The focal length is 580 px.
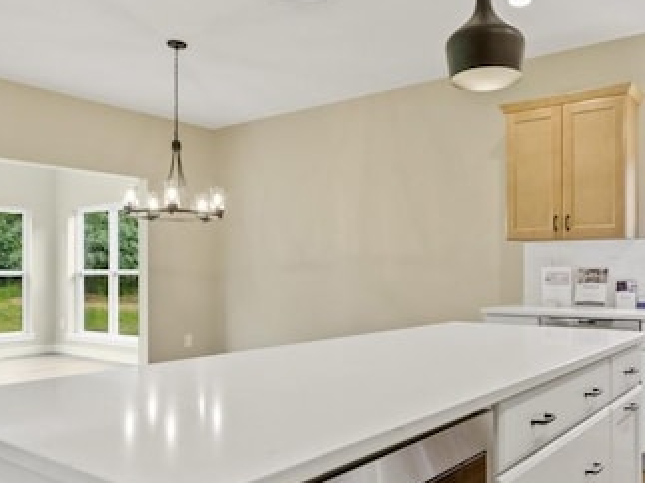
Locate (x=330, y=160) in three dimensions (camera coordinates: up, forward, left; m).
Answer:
(0.79, 5.87, -0.12)

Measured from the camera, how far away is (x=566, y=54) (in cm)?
420

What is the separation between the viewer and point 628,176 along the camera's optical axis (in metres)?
3.59

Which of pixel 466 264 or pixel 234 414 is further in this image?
pixel 466 264

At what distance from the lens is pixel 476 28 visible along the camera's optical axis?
186cm

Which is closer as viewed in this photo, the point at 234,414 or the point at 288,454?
the point at 288,454

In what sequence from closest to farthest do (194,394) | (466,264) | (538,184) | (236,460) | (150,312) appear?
(236,460) < (194,394) < (538,184) < (466,264) < (150,312)

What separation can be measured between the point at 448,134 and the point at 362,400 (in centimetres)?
398

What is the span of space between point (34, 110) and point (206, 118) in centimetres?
161

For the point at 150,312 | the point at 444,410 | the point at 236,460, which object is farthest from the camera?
the point at 150,312

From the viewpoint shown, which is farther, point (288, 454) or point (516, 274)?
point (516, 274)

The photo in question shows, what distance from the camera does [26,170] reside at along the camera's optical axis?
9.17 meters

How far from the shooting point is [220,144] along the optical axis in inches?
279

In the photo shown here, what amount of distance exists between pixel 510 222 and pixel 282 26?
208cm

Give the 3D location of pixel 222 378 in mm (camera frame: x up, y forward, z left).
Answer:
(-364, 1604, 250)

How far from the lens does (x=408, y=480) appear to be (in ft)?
3.58

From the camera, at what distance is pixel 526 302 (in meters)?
4.29

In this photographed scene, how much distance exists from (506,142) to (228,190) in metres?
3.65

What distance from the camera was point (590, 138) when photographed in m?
3.68

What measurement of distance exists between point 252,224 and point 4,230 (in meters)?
4.38

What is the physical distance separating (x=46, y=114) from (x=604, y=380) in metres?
5.48

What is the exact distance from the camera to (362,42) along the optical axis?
4.33 meters

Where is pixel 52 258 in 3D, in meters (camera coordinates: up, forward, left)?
(-0.27, 9.39, 3.83)
